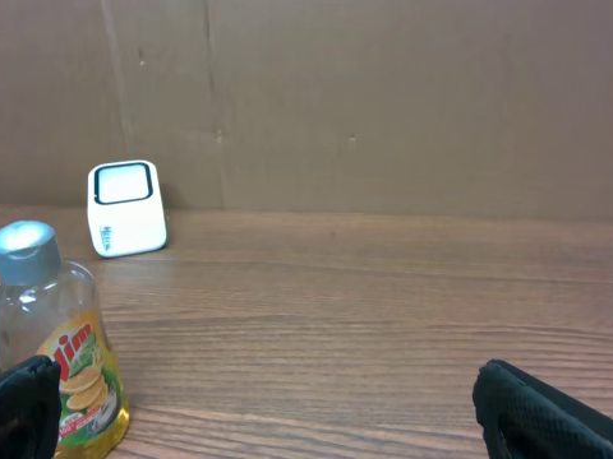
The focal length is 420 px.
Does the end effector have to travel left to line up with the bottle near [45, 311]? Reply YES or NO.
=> YES
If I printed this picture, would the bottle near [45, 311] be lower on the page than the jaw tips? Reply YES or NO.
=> NO.
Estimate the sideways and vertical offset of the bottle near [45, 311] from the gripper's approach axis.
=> Left by 129 millimetres, down by 65 millimetres.
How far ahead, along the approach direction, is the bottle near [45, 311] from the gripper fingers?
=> About 114 millimetres.
